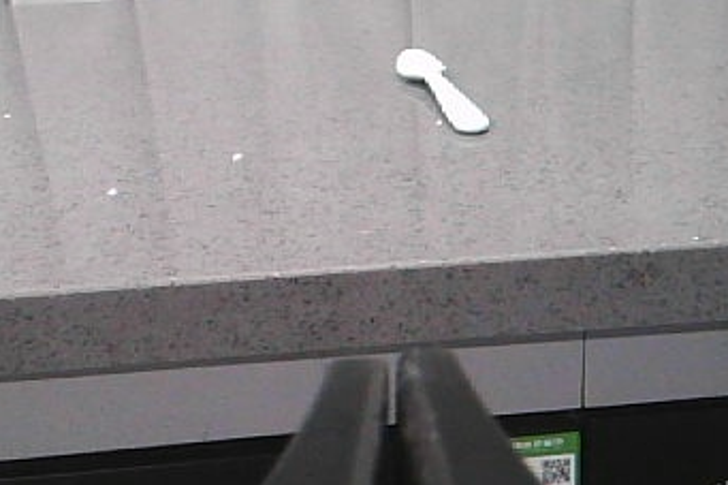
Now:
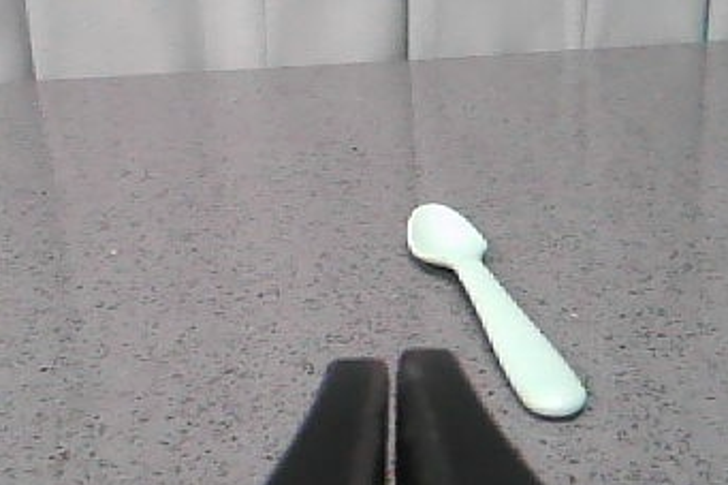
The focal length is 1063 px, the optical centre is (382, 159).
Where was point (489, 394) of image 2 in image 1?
[437, 129]
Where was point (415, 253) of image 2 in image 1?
[399, 74]
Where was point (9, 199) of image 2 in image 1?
[135, 59]
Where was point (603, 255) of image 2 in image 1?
[519, 77]
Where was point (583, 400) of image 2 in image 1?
[488, 126]
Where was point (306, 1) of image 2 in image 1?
out of view
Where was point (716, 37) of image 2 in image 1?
out of view
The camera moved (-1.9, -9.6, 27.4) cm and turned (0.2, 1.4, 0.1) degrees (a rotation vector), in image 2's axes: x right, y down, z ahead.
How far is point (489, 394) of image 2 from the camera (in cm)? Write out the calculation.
In image 1: (437, 129)
Lens distortion: small
With the camera's turn undone = (437, 129) rotated by (-0.2, -1.4, -0.1) degrees = (411, 133)
Parallax in y = 133 - 394 = -261 px
Pixels from centre = 133 - 159 = -26 px
Depth = (focal length * move down - pixels from centre * move ahead) / parallax = (1063 * (-9.6) - (-26) * 27.4) / (-261) = (-10204.8 - (-712.4)) / (-261) = -9492.4 / (-261) = 36.4 cm
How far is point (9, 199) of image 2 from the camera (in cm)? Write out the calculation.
In image 1: (135, 59)
Lens distortion: small
With the camera's turn undone = (135, 59) rotated by (-0.2, -1.4, -0.1) degrees = (107, 63)
Parallax in y = 63 - 199 = -136 px
Pixels from centre = 63 - 159 = -96 px
Depth = (focal length * move down - pixels from centre * move ahead) / parallax = (1063 * (-9.6) - (-96) * 27.4) / (-136) = (-10204.8 - (-2630.4)) / (-136) = -7574.4 / (-136) = 55.7 cm
